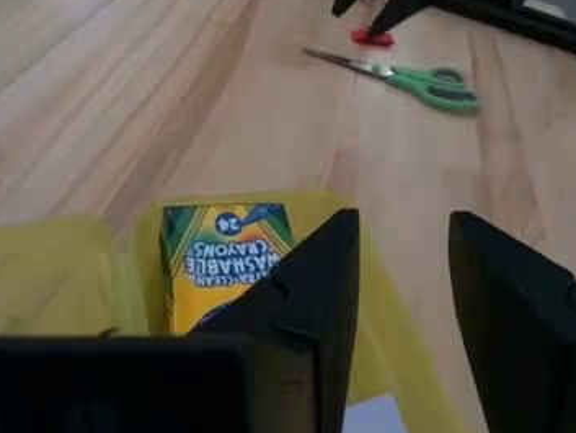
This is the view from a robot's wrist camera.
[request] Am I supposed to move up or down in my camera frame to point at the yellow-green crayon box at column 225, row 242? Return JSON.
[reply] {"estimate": "down"}
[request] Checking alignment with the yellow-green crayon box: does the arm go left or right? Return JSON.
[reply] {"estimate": "left"}
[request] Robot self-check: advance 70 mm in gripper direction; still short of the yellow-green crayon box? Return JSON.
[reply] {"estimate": true}
